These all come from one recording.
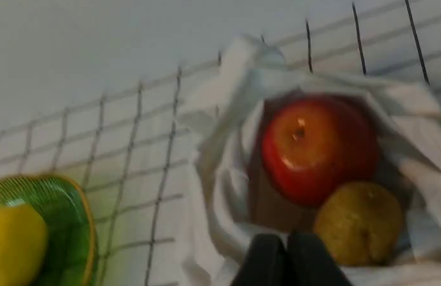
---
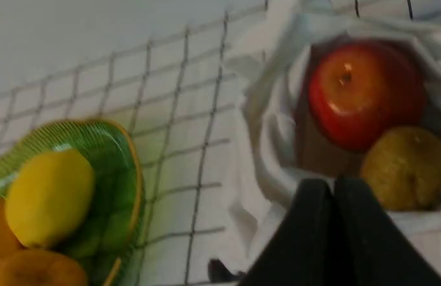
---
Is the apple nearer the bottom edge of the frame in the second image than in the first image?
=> no
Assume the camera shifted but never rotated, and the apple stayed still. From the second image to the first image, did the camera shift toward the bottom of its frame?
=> no
